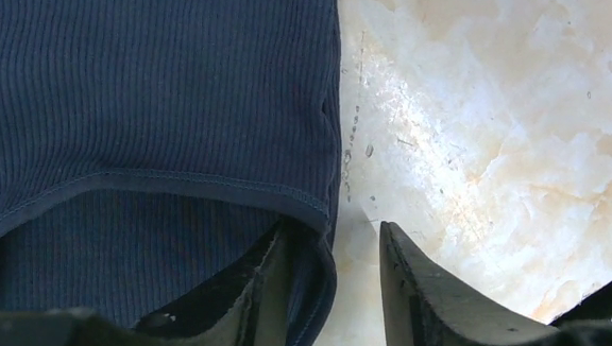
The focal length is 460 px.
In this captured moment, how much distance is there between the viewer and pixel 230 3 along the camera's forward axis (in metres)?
0.143

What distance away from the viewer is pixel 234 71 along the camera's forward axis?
5.70 inches

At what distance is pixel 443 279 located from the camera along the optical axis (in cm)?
9.4

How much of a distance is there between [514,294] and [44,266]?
16.2 cm

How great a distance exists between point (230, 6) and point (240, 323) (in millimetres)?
102

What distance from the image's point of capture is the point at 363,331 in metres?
0.162

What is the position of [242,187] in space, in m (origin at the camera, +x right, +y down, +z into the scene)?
(-0.019, 0.004, 0.142)

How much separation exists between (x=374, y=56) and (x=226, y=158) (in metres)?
0.060

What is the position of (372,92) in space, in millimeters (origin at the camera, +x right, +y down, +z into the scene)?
(23, -27, 155)

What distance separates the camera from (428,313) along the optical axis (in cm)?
7.7

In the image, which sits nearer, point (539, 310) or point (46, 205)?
point (46, 205)

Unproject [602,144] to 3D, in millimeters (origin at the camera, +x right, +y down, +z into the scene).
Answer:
(112, -11, 166)

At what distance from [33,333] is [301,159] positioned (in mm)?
116

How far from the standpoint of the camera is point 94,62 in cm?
14.0

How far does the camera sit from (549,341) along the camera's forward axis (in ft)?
0.111

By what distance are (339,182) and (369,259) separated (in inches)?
1.17

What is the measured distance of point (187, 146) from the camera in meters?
0.144

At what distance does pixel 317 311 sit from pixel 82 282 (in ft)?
0.248

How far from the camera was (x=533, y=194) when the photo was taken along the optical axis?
0.164 m

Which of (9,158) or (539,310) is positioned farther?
(539,310)
